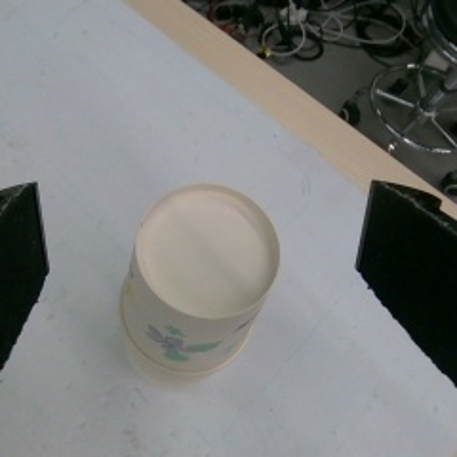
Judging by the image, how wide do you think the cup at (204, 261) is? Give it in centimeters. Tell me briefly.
Probably around 4.7 centimetres.
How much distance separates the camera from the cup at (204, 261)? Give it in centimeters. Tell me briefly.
The cup at (204, 261) sits about 14.4 centimetres away.
